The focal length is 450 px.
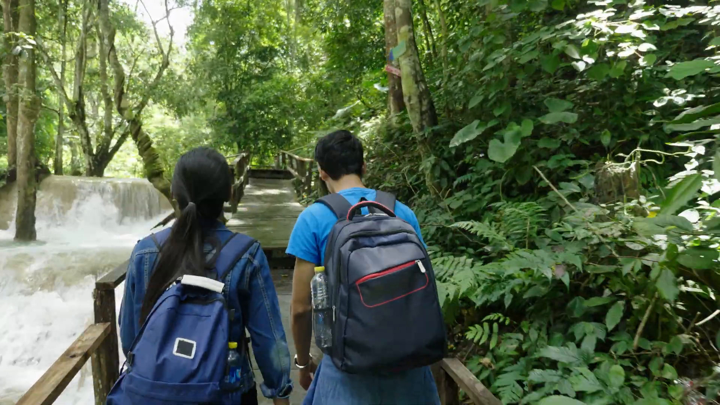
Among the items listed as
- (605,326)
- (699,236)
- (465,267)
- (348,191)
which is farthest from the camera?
(465,267)

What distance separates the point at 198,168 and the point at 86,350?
4.52ft

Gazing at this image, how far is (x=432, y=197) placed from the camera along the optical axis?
457cm

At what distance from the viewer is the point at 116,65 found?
8.34 metres

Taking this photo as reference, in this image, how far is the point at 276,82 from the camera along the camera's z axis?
15516 mm

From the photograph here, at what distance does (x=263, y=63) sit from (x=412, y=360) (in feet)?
55.0

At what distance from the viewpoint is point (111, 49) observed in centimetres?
835

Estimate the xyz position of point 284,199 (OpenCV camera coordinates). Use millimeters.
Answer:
(-1929, -81, 11594)

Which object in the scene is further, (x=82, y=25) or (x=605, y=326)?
(x=82, y=25)

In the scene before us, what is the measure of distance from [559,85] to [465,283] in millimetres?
2460

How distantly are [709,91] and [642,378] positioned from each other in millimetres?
2365

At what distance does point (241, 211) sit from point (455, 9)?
5.84 m

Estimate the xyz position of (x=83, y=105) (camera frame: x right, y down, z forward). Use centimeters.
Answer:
(-751, -264, 1234)

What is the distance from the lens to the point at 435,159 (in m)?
4.43

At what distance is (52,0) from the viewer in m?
12.1

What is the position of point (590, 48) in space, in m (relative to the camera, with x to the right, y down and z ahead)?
(1.47, -0.98, 2.90)

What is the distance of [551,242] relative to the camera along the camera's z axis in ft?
9.86

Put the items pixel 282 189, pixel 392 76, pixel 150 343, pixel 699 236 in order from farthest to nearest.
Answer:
1. pixel 282 189
2. pixel 392 76
3. pixel 699 236
4. pixel 150 343

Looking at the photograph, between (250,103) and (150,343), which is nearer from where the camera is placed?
(150,343)

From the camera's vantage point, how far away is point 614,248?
8.05 feet

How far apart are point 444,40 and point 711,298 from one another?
4137mm

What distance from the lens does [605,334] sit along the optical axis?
2.34m

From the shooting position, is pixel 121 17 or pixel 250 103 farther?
pixel 250 103
